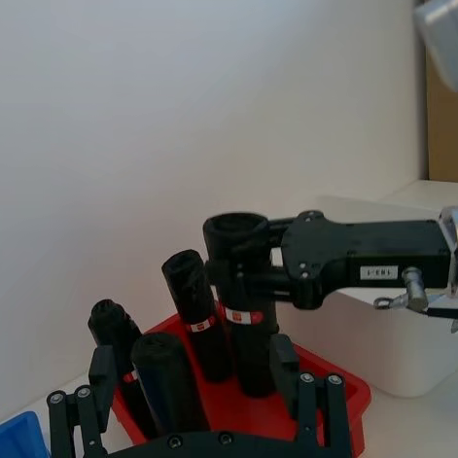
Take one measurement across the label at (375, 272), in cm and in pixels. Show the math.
Physical size: about 2.1 cm
Edge pixels: (360, 272), (397, 272)
Size in pixels = 397 - 360 = 37 px
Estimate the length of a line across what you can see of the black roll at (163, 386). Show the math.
Physical size: about 3.9 cm
Edge pixels: (145, 393), (194, 376)
Size in pixels = sqrt((194 - 145)^2 + (393 - 376)^2) = 52 px
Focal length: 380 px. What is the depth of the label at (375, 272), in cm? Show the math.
Depth = focal length * physical size / size in pixels = 380 * 2.1 / 37 = 21.6 cm
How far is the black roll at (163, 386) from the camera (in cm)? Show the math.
Depth = focal length * physical size / size in pixels = 380 * 3.9 / 52 = 28.5 cm
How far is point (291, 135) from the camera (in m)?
0.640
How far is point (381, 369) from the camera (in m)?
0.356
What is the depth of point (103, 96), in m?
0.482
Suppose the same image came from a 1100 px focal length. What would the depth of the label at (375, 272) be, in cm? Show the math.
Depth = focal length * physical size / size in pixels = 1100 * 2.1 / 37 = 62.4 cm
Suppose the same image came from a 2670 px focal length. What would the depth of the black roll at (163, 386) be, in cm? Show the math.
Depth = focal length * physical size / size in pixels = 2670 * 3.9 / 52 = 200.2 cm
